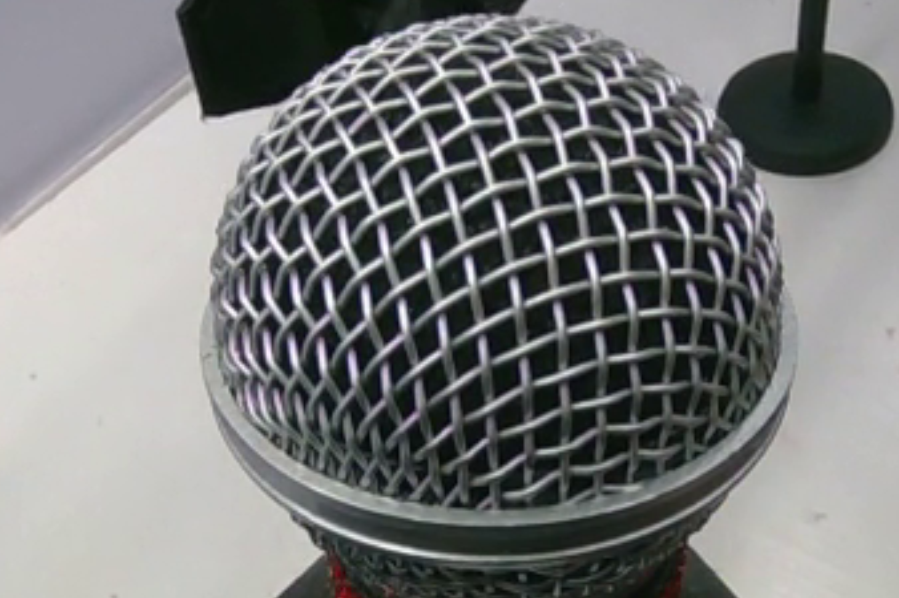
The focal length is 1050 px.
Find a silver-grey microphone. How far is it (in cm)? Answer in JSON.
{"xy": [501, 322], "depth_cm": 7.7}
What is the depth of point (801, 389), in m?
0.540
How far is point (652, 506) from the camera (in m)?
0.083
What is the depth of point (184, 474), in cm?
54.7
